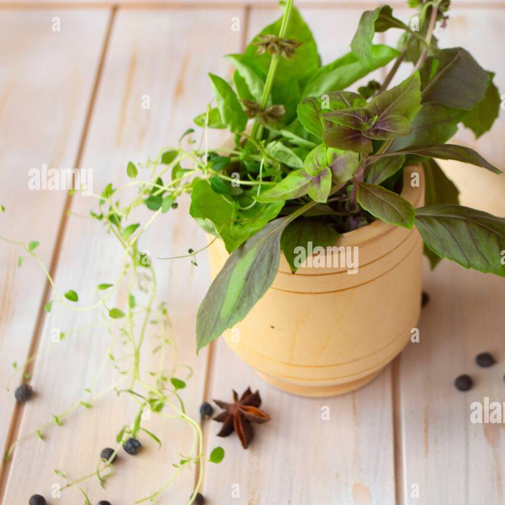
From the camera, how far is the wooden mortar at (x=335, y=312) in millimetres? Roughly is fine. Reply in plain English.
Measured from the camera, the wooden mortar at (x=335, y=312) is 519 millimetres away.
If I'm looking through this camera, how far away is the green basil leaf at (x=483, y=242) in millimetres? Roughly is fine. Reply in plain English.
The distance between the lens and the green basil leaf at (x=483, y=242) is 493 millimetres.
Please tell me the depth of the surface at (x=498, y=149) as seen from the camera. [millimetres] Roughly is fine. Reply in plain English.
Relative to the camera, the surface at (x=498, y=149) sits at a depth of 673 millimetres.
